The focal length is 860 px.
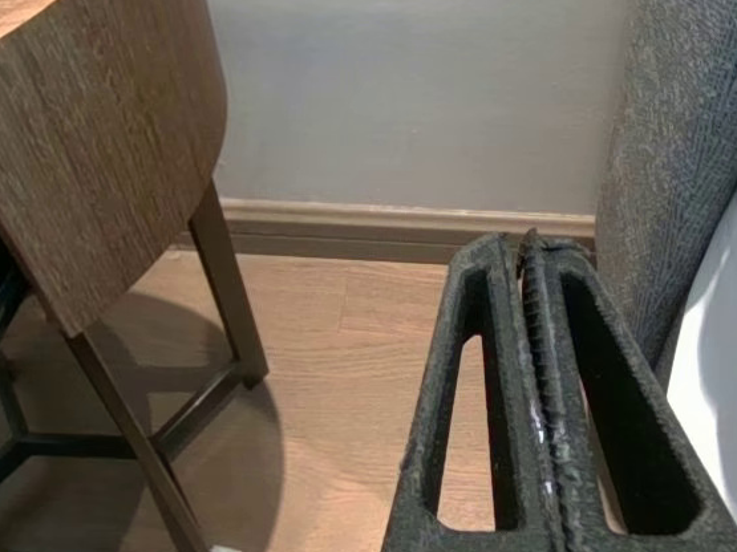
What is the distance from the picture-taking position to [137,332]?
36.26 inches

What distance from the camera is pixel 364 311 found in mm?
924

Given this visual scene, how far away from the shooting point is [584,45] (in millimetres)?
694

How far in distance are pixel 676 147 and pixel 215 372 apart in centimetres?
57.1

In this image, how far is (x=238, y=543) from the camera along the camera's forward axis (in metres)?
0.76

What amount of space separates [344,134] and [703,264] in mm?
442

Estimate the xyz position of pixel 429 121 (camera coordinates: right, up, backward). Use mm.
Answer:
(57, 143, -795)

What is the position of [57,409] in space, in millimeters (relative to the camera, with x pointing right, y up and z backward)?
(-302, -130, -849)

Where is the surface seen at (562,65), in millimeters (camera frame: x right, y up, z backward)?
(163, 177, -715)

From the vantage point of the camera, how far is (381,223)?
2.986 feet

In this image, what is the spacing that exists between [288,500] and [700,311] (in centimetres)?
45.7

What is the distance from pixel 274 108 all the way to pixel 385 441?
33.4cm

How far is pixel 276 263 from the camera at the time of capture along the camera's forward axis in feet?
3.20

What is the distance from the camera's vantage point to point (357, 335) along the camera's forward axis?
90.3cm

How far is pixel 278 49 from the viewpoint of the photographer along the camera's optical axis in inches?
30.01

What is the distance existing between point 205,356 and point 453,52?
1.317 ft

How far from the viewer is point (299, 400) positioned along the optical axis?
0.86m

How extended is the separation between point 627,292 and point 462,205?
0.31 metres
